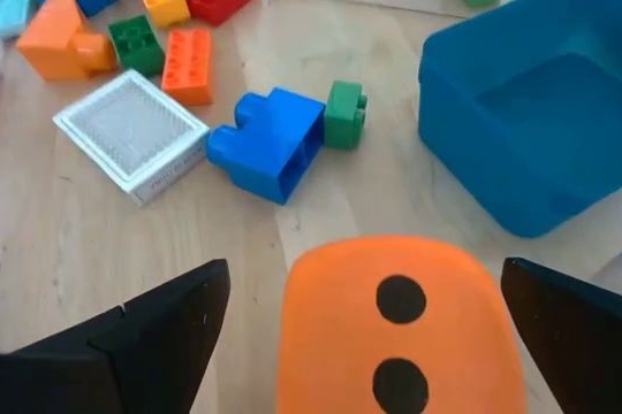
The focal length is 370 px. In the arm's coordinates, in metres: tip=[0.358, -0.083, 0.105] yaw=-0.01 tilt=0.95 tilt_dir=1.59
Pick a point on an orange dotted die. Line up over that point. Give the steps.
Orange dotted die: at (396, 328)
Going straight down, the gripper lands at: (362, 297)
Gap right in the image ≈ 0.010 m
Gap up in the image ≈ -0.011 m
Image right, in the arm's axes = (cos(yaw), sin(yaw)) = (cos(-0.01), sin(-0.01)) = (1.000, -0.010)
Image up, in the arm's axes = (-sin(yaw), cos(yaw)) = (0.010, 1.000)
Move = gap right × image right + gap up × image up = 0.010 × (1.000, -0.010) + (-0.011) × (0.010, 1.000) = (0.010, -0.011) m
Target = tip + move = (0.358, -0.083) + (0.010, -0.011) = (0.368, -0.094) m
Distance to move = √(0.010² + (-0.011)²) = 0.015 m
Lined up to begin with (within 0.02 m)? 0.015 < 0.02, so yes
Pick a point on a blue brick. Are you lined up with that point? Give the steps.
Blue brick: at (265, 140)
Going straight down, the gripper lands at: (362, 297)
Gap right in the image ≈ -0.051 m
Gap up in the image ≈ 0.112 m
Image right, in the arm's axes = (cos(yaw), sin(yaw)) = (cos(-0.01), sin(-0.01)) = (1.000, -0.010)
Image up, in the arm's axes = (-sin(yaw), cos(yaw)) = (0.010, 1.000)
Move = gap right × image right + gap up × image up = -0.051 × (1.000, -0.010) + 0.112 × (0.010, 1.000) = (-0.050, 0.113) m
Target = tip + move = (0.358, -0.083) + (-0.050, 0.113) = (0.308, 0.030) m
Distance to move = √((-0.050)² + 0.113²) = 0.124 m
Lined up (within 0.02 m)? 0.124 ≥ 0.02, so no
